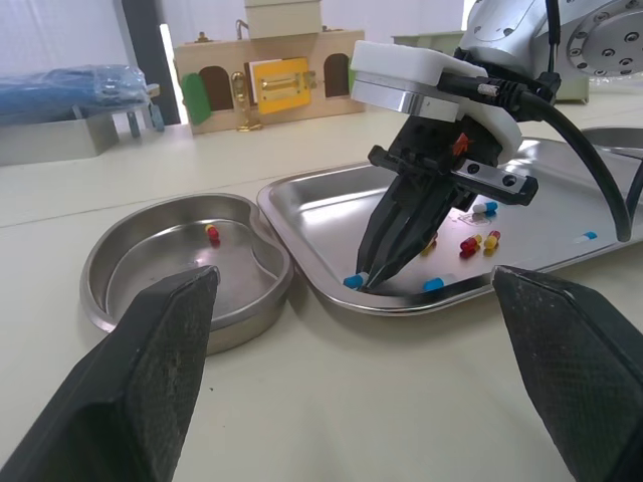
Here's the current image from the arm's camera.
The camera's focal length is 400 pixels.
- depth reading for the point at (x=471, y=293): 18.2 centimetres.
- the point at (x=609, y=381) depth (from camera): 6.3 centimetres.
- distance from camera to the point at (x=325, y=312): 20.9 centimetres.
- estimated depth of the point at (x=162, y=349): 6.7 centimetres.
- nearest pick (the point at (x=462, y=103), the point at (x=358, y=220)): The point at (x=462, y=103).
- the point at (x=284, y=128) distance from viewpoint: 62.0 centimetres.
